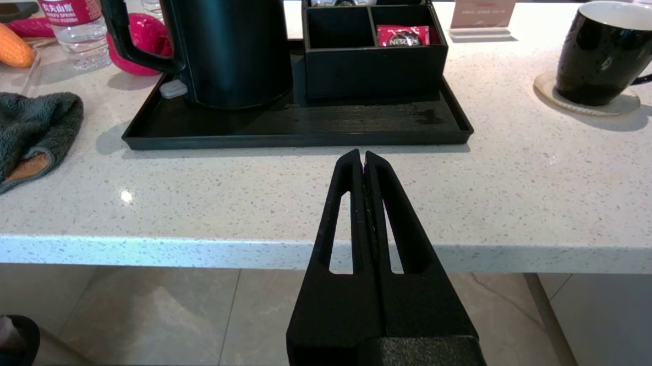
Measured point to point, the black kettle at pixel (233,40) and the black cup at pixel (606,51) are 39.9 cm apart.
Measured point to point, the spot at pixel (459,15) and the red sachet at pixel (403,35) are 20.2 cm apart.
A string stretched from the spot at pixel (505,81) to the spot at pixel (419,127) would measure 17.4 cm.
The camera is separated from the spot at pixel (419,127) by 39.2 cm.
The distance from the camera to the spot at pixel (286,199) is 32.4 cm.
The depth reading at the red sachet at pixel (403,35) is 44.8 cm.
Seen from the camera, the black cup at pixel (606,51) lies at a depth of 37.5 cm.
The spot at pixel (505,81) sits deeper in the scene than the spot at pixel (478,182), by 13.5 cm.
